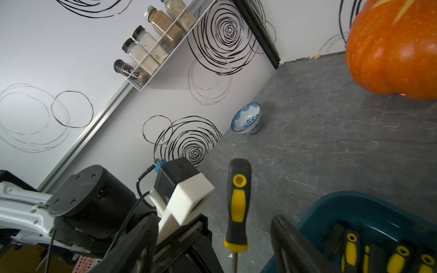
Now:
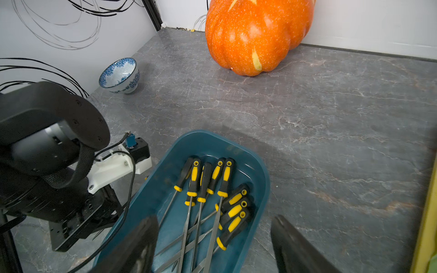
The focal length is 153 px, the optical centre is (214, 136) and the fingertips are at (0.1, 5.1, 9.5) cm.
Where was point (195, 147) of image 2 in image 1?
[346, 211]
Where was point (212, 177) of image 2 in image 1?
[387, 270]
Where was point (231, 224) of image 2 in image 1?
out of view
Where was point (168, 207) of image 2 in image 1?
out of view
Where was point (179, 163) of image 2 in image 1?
[321, 227]
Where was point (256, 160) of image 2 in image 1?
out of view
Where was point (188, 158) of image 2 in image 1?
[336, 225]
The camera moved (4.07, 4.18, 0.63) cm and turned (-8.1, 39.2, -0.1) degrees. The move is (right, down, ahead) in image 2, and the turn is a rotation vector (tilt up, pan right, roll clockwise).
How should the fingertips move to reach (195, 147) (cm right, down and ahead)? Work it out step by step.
Match in image 1: (346, 211)
Lens distortion: small, but non-square pixels can throw off triangulation
Estimated depth ~ 28.9 cm
Right of the camera = (x - centre x) * depth / focal length = (195 - 214) * 28.9 / 153 = -3.6 cm
Down from the camera = (y - centre y) * depth / focal length = (147 - 136) * 28.9 / 153 = 2.1 cm
From the fingertips = (right, down, depth) - fingertips = (-3.6, 2.1, 28.9) - (0.1, 5.1, 9.5) = (-3.7, -3.0, 19.4) cm
Between the fingers? no
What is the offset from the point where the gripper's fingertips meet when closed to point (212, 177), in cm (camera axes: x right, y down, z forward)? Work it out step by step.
Match in image 1: (387, 270)
Lens distortion: small, but non-square pixels can throw off triangulation
Estimated depth ~ 26.8 cm
Right of the camera ~ -0.3 cm
Down from the camera ~ 6.8 cm
From the fingertips = (right, down, depth) - fingertips = (-0.3, 6.8, 26.8) - (0.1, 5.1, 9.5) = (-0.4, 1.7, 17.3) cm
Between the fingers? no
